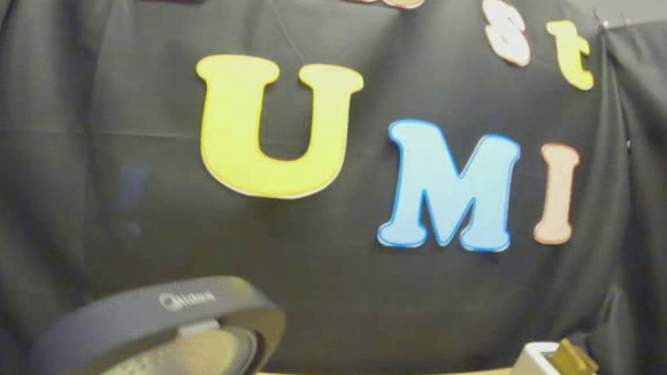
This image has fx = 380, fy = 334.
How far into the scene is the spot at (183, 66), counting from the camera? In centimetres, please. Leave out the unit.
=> 71.9
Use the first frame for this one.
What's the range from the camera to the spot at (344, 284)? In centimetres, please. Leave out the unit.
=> 81.3
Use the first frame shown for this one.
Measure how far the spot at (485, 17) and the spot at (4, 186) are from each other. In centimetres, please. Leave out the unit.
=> 136.2
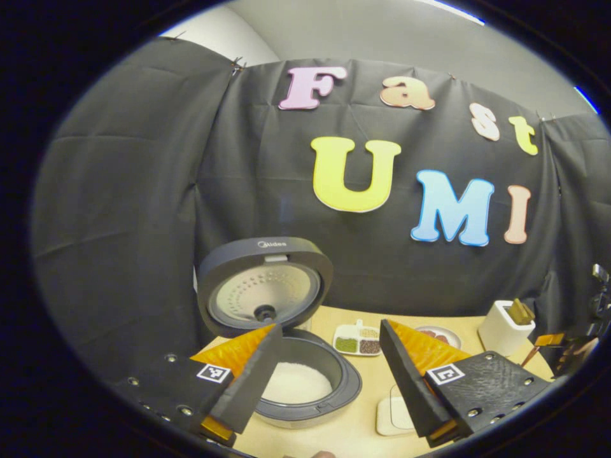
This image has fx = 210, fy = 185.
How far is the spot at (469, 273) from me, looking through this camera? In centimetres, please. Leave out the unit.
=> 66.5
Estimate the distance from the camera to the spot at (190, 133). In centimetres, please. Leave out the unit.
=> 75.2
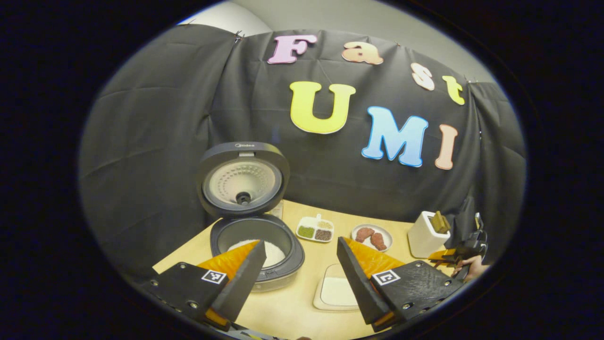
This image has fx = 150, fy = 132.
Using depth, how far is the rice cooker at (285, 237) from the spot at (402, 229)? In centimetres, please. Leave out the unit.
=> 70.8
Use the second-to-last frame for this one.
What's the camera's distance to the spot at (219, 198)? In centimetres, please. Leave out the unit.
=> 88.5
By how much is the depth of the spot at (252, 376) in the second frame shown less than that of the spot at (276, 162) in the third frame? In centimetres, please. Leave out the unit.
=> 29.5
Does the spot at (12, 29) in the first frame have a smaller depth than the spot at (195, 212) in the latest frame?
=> Yes
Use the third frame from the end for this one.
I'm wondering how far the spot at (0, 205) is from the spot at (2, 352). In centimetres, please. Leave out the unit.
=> 48.4
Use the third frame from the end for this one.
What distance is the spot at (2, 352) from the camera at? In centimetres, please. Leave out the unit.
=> 58.6
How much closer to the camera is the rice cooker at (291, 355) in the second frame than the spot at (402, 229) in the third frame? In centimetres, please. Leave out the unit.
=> 27.6
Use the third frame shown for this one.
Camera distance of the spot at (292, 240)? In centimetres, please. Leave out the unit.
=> 39.6
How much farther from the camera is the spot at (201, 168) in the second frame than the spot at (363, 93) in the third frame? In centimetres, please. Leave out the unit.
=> 23.0
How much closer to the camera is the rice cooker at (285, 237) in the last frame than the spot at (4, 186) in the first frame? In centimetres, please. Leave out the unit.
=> 16.4
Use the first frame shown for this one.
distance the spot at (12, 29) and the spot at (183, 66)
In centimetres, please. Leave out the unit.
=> 50.5
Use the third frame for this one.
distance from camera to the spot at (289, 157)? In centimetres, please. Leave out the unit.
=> 84.7
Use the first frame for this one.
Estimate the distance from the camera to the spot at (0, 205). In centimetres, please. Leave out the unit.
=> 59.3
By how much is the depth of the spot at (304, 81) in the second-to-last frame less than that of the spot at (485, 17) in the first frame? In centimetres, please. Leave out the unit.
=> 16.4
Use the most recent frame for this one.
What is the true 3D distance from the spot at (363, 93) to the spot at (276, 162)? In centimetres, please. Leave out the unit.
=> 66.6
